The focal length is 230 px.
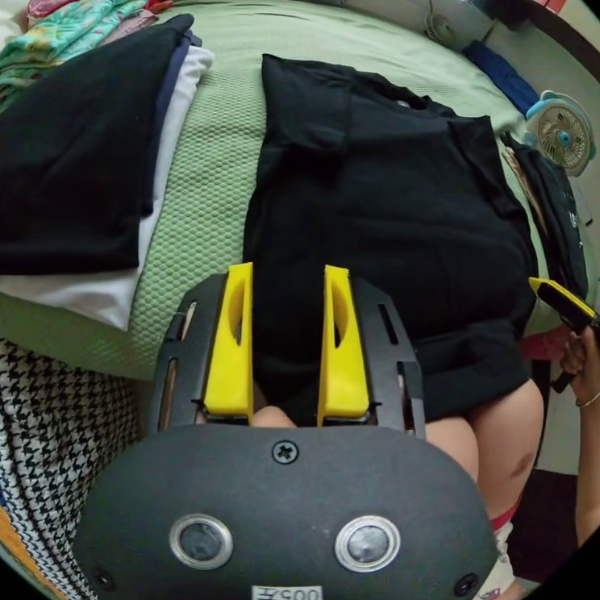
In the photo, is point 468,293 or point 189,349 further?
point 468,293

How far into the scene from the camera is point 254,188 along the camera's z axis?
0.767ft

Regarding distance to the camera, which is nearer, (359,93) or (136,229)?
(136,229)

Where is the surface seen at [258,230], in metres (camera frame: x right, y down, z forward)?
(-0.042, -0.070, 0.217)

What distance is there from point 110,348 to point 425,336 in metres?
0.379

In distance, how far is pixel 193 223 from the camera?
216mm

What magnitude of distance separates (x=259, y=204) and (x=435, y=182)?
26.6cm

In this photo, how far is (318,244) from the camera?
0.780 feet

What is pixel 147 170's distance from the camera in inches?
7.09

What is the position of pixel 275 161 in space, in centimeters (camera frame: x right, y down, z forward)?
(-2.7, -15.4, 22.2)

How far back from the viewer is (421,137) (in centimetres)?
28.3

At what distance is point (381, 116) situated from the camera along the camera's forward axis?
281 mm

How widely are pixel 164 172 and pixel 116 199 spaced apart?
7.3cm

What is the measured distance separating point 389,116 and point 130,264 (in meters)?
0.434

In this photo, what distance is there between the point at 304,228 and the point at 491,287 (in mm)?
286

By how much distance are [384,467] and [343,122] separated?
0.360m

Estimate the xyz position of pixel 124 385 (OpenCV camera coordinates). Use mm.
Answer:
(-516, 266, 525)

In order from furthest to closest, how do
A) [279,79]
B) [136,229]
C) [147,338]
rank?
[279,79]
[147,338]
[136,229]

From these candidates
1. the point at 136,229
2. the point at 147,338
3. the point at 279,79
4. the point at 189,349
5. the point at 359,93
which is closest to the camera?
the point at 189,349

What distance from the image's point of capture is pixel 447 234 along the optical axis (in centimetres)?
25.9

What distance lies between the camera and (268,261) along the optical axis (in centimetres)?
22.6

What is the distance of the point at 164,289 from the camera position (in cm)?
20.4

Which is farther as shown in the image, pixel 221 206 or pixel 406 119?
pixel 406 119
